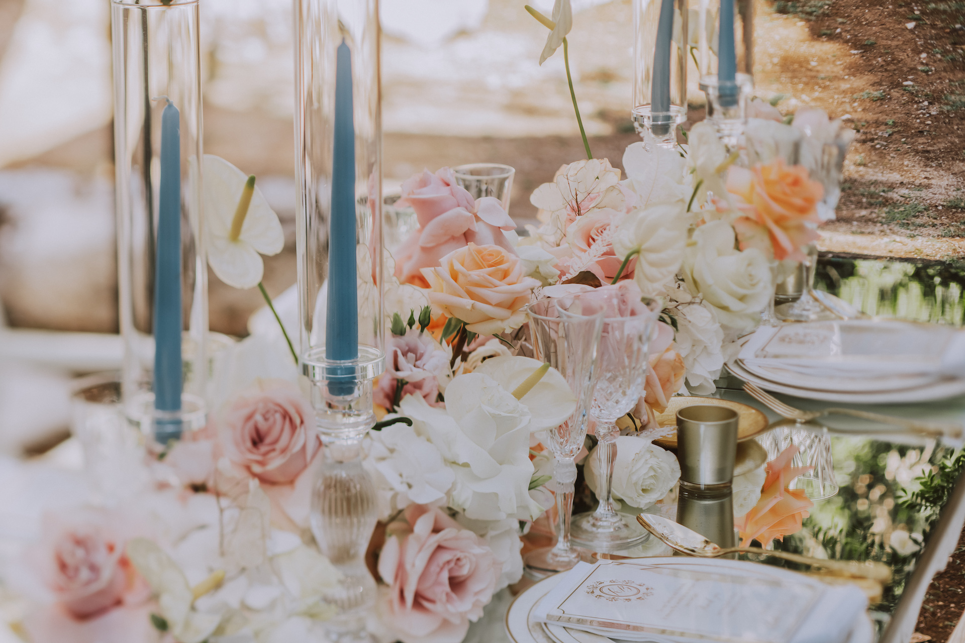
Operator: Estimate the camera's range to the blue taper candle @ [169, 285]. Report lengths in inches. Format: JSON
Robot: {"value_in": 30.5}
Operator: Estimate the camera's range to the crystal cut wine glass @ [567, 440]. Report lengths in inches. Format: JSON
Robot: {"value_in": 37.2}
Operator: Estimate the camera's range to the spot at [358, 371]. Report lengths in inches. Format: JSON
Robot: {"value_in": 32.1}
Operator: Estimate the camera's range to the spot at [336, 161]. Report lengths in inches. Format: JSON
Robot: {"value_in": 32.4}
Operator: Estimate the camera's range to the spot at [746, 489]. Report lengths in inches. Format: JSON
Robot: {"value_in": 41.8}
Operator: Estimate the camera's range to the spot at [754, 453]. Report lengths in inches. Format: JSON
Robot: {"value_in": 44.0}
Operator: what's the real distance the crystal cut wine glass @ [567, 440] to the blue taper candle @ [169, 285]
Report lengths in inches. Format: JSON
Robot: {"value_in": 12.7}
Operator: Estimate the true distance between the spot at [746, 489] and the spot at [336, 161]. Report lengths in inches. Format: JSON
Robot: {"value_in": 18.2}
